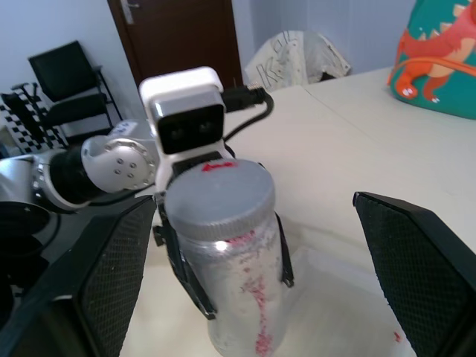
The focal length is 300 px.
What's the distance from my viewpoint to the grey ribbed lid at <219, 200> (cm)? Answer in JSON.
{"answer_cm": 13.5}
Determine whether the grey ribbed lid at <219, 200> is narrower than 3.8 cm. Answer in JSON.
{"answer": false}
